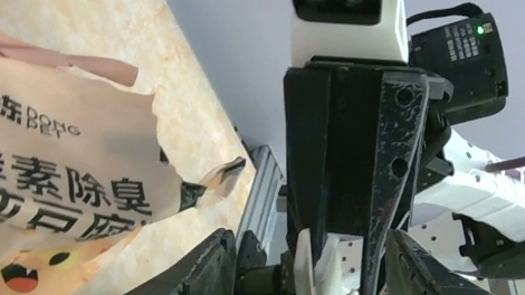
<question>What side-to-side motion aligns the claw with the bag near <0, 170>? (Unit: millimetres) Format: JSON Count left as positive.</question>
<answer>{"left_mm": 134}</answer>
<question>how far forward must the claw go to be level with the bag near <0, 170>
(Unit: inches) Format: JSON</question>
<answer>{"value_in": 2.2}</answer>
